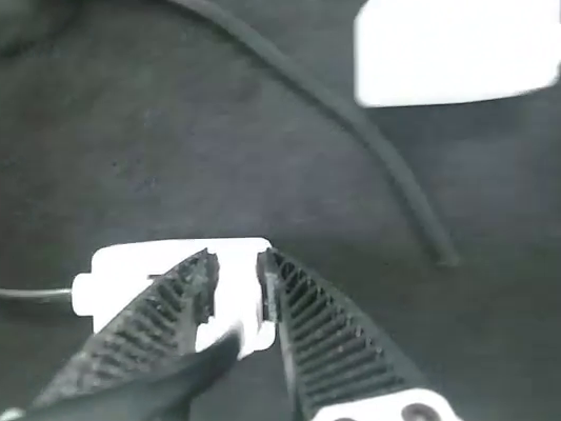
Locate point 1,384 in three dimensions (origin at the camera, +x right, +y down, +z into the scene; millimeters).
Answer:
(-90, 56, 155)

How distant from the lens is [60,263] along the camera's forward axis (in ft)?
0.502

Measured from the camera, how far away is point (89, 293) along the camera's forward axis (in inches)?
5.28

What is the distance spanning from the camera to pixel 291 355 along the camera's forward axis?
0.095 m

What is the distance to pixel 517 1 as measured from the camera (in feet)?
0.426

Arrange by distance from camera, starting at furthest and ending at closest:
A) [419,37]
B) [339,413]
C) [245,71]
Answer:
[245,71], [419,37], [339,413]

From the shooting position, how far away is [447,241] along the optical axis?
0.510 ft

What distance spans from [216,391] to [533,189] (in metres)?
0.121

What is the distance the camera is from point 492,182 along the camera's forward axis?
0.155 meters

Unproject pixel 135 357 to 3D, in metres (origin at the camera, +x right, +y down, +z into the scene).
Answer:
(-0.027, 0.028, 0.090)

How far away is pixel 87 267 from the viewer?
154 millimetres

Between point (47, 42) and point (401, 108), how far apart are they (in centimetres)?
11.3

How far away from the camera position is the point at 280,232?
0.154 metres

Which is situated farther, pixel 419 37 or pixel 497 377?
pixel 497 377

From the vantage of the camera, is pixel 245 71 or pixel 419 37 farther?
pixel 245 71

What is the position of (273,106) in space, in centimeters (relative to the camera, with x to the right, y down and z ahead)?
(-0.2, -3.3, 15.1)

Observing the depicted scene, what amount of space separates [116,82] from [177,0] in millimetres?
32

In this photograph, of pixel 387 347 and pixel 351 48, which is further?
pixel 351 48

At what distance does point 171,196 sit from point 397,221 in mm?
73

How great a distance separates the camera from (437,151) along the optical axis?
154mm

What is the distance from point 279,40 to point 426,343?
0.355 ft

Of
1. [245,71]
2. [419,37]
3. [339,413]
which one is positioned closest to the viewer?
[339,413]
